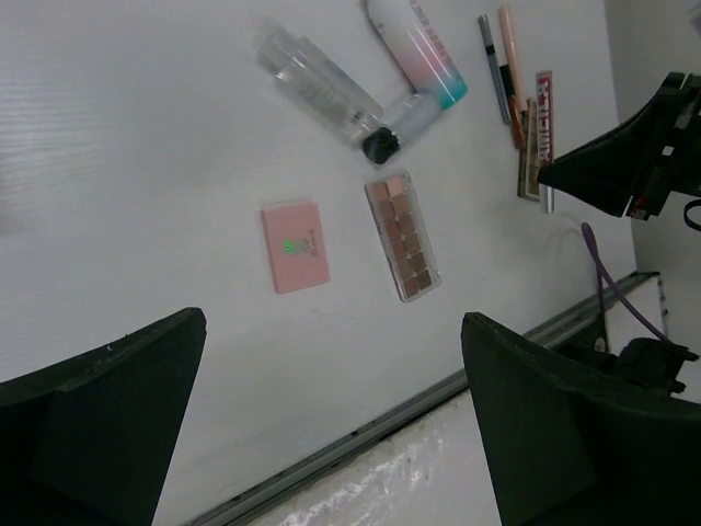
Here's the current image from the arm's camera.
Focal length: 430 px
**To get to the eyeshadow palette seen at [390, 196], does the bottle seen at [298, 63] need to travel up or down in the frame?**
down

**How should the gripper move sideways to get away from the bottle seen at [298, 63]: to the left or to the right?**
right

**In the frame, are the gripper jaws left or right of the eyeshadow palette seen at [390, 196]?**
left

